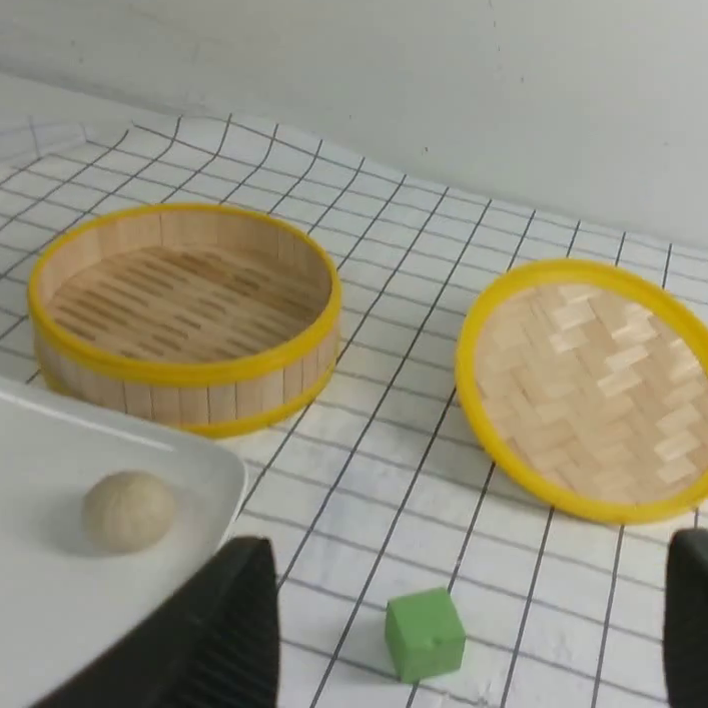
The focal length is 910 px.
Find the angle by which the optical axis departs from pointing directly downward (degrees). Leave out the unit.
51
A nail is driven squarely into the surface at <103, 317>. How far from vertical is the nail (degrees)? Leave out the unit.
1
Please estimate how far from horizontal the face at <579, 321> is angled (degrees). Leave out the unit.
31
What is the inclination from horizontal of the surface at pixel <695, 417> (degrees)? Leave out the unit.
20
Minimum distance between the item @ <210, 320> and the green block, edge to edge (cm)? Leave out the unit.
18.7
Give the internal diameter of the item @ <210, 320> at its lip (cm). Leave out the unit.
21.4
